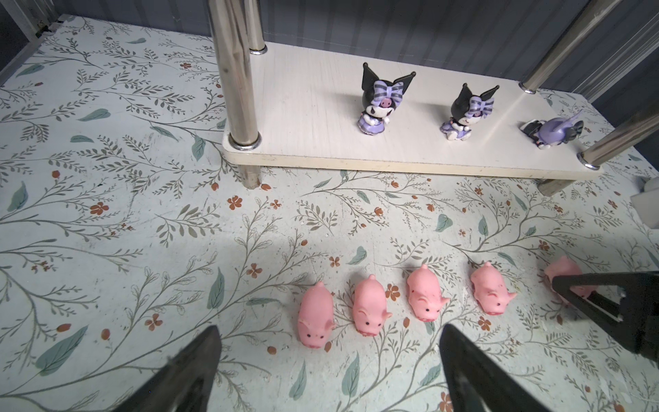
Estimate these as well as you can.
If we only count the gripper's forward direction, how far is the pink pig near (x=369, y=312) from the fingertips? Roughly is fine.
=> 8 cm.
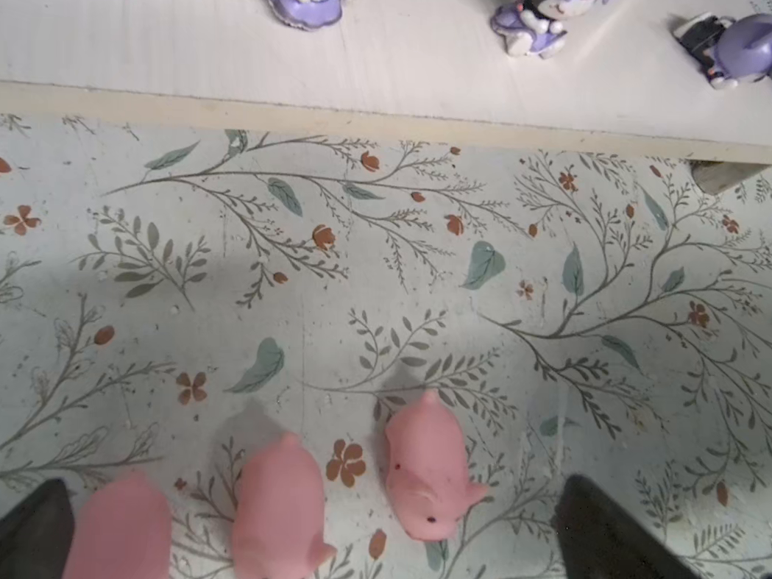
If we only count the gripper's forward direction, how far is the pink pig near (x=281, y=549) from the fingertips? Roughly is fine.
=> 4 cm.
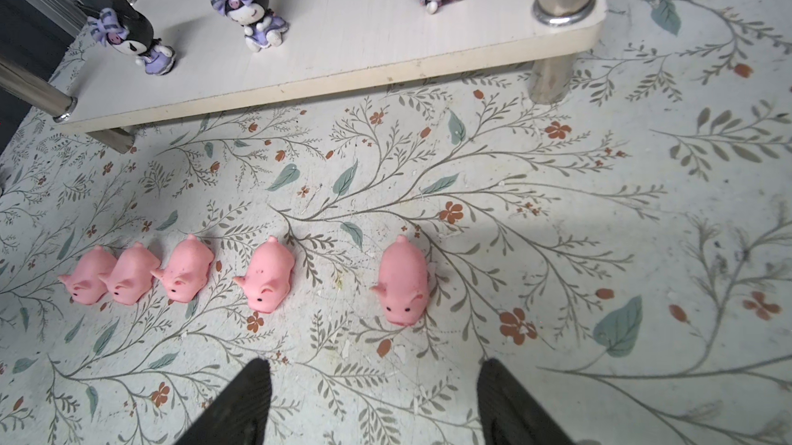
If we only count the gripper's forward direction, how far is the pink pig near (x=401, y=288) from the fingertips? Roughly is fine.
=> 8 cm.
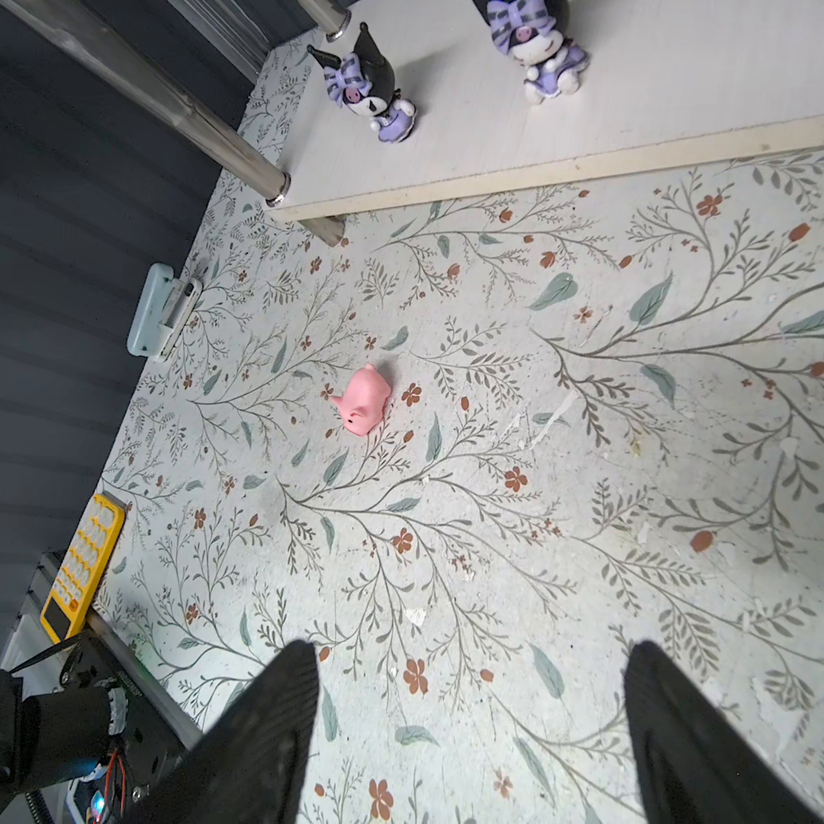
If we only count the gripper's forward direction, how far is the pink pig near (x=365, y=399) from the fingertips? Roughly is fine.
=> 23 cm.
